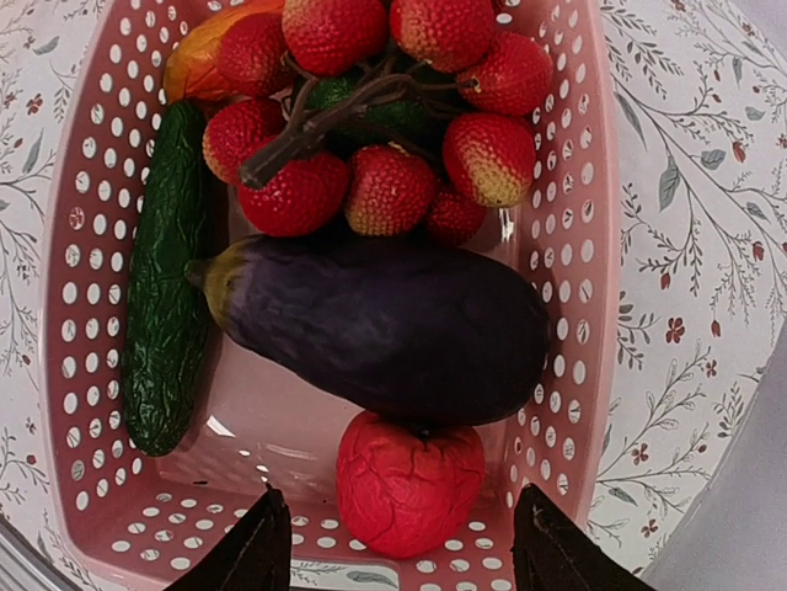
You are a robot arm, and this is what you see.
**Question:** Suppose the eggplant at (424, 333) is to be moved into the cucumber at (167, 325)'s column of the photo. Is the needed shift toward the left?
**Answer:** yes

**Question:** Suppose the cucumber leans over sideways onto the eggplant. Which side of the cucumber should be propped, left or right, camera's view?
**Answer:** right

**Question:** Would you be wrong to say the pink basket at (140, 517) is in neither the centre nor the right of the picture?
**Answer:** no

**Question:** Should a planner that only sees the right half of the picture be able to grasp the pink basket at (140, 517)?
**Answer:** no

